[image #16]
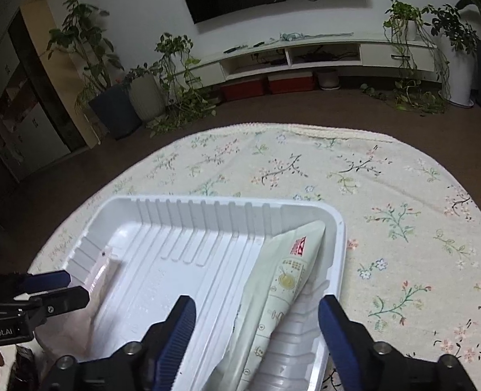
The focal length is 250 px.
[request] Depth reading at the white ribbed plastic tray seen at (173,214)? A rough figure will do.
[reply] 23cm.
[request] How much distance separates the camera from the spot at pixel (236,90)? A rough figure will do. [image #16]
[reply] 198cm.
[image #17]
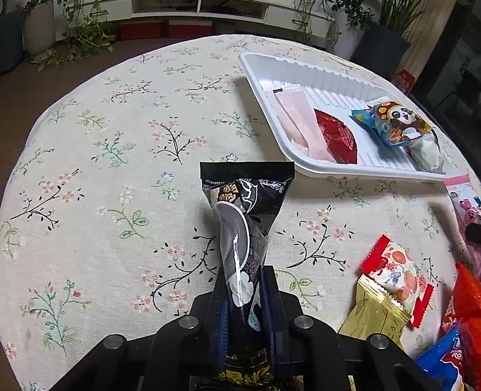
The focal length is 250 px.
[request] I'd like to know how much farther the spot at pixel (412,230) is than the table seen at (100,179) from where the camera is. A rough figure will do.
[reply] 3cm.
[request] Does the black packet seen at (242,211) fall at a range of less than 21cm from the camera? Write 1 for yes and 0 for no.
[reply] 1
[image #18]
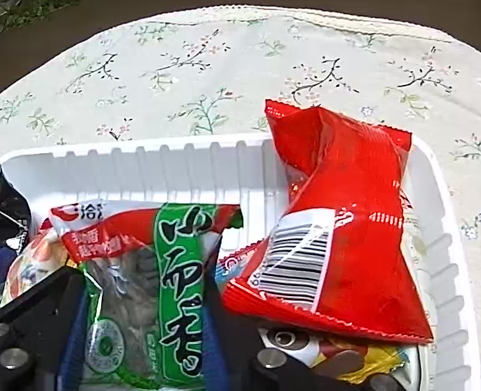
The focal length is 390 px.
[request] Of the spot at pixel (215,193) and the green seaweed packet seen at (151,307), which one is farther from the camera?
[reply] The spot at pixel (215,193).
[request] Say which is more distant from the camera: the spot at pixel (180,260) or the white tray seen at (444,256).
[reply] The white tray seen at (444,256).
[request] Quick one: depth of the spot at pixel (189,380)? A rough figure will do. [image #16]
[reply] 13cm.
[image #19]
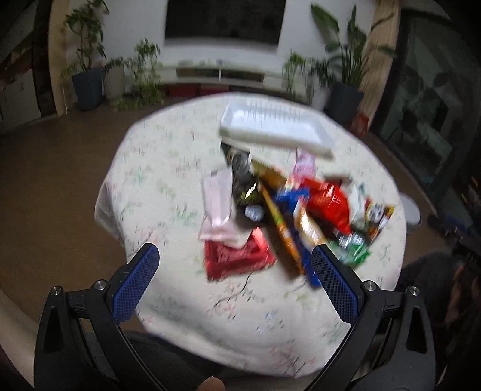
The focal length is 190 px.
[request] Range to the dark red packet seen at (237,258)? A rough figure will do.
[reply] 18cm.
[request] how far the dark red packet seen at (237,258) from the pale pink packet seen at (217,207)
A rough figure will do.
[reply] 8cm.
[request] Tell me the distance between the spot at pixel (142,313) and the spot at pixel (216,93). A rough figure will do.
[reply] 233cm.
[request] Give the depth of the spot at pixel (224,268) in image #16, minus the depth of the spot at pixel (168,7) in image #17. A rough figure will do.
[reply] -132cm.
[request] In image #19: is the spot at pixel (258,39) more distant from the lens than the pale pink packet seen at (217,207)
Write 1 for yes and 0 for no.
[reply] 1
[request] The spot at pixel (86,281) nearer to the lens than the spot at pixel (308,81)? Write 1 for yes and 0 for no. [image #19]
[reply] 1
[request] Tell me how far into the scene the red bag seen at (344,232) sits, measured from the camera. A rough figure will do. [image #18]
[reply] 11cm.
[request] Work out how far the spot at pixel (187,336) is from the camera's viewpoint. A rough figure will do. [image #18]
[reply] 11cm.
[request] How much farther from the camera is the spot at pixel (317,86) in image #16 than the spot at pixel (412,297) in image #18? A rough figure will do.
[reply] 171cm.
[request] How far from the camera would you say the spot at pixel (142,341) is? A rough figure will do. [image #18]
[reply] 11cm.
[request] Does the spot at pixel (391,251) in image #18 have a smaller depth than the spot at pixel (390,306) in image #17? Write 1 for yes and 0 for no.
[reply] 1
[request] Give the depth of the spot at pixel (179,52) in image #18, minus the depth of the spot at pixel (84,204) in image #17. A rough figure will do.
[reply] 18cm.
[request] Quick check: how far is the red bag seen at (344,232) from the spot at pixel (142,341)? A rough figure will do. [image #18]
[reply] 7cm.
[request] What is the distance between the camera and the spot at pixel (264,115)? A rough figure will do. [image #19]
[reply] 51cm.
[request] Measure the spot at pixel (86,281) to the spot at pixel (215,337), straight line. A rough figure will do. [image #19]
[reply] 83cm.
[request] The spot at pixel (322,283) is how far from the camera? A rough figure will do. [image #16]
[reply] 14cm.
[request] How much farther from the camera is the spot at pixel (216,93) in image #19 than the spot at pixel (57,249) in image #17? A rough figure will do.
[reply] 192cm.
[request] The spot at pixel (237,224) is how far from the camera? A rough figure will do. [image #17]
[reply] 11cm.
